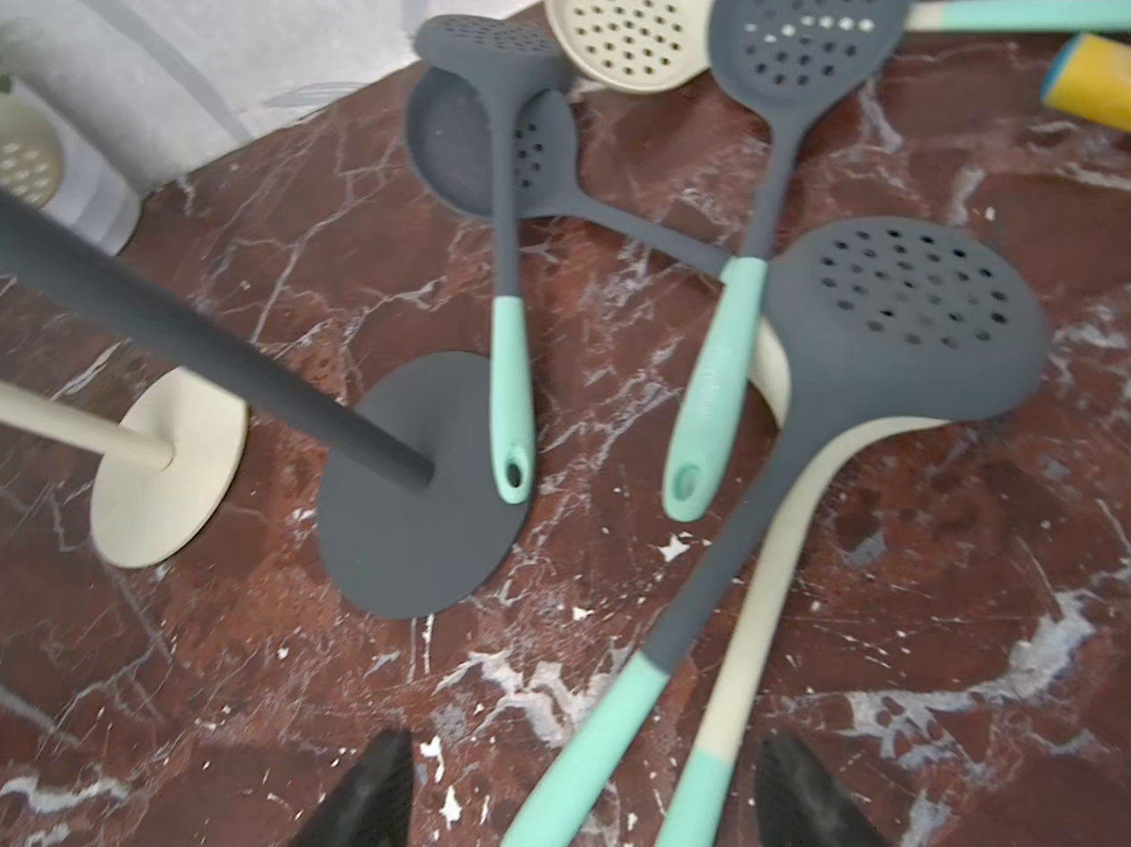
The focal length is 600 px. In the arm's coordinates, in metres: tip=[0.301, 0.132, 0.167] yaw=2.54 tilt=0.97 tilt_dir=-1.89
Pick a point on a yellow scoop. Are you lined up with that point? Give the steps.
Yellow scoop: at (1116, 85)
Going straight down, the gripper lands at: (733, 741)
Error right in the picture: about 0.175 m
Error up in the picture: about 0.217 m
Picture right, in the arm's axes = (cos(yaw), sin(yaw)) = (cos(2.54), sin(2.54)) = (-0.824, 0.566)
Picture up, in the arm's axes = (-sin(yaw), cos(yaw)) = (-0.566, -0.824)
Move = error right * picture right + error up * picture up = 0.175 * (-0.824, 0.566) + 0.217 * (-0.566, -0.824) = (-0.267, -0.080) m
Goal = tip + move = (0.301, 0.132) + (-0.267, -0.080) = (0.034, 0.052) m
Distance to move = sqrt((-0.267)^2 + (-0.080)^2) = 0.279 m
Lined up (within 0.02 m)? 0.279 >= 0.02, so no
